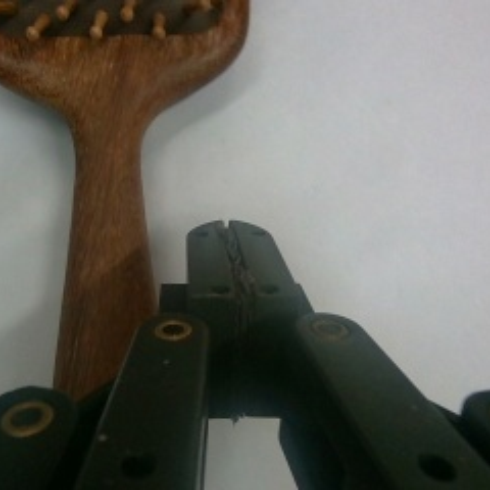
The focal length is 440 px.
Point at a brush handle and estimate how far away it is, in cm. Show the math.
Location: (109, 297)
Endpoints: (69, 253), (149, 258)
Size in the image = √((149 - 69)² + (258 - 253)²) = 80 px
Actual size ≈ 2.0 cm
Distance = focal length × actual size / size in the image = 440 × 2.0 / 80 = 11.0 cm
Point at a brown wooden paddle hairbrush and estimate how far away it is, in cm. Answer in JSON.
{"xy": [103, 58], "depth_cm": 11.6}
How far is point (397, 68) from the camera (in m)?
0.138
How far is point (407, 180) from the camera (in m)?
0.133
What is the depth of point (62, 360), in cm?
10.6
